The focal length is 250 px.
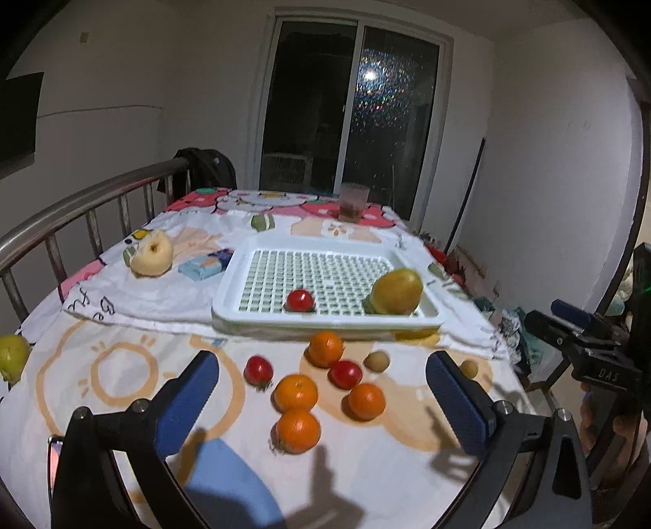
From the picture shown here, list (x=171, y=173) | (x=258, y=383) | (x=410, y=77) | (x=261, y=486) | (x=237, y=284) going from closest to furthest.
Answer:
1. (x=261, y=486)
2. (x=258, y=383)
3. (x=237, y=284)
4. (x=171, y=173)
5. (x=410, y=77)

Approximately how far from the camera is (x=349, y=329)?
30.2 centimetres

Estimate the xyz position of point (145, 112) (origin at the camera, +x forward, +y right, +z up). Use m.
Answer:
(1.379, -1.509, 1.444)

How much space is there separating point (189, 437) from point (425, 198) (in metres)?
2.329

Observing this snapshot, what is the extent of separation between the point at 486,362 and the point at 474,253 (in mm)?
1957

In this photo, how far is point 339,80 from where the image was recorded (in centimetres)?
163.8

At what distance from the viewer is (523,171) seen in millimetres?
1215

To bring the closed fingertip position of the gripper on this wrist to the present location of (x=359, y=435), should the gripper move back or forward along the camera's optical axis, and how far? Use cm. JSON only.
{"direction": "forward", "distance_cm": 7.4}

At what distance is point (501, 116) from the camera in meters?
1.329

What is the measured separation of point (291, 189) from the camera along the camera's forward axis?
2.226 meters

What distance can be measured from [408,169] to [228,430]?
230.5 centimetres

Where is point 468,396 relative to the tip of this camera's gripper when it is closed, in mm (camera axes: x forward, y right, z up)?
(-61, 52, -6)

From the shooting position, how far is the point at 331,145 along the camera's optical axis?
77.61 inches

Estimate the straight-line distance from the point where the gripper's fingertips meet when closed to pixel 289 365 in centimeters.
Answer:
15.8

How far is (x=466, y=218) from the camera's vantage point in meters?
2.015

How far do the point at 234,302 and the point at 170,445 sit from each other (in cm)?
28.3

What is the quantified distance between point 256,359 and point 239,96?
87.45 inches

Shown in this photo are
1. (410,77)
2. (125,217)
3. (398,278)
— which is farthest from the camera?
(410,77)

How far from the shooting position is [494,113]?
1.403 m

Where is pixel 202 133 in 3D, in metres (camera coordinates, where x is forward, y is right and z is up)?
(1.764, -1.062, 1.310)

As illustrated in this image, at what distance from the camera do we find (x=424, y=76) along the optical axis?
150.2cm

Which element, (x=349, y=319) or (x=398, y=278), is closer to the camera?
(x=349, y=319)

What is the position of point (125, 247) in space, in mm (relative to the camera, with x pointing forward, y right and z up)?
(437, -445, 75)

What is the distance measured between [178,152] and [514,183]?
2.087m

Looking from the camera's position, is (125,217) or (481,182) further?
(481,182)

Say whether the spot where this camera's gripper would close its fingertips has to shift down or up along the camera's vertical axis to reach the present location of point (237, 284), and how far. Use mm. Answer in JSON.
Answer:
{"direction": "up", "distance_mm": 29}
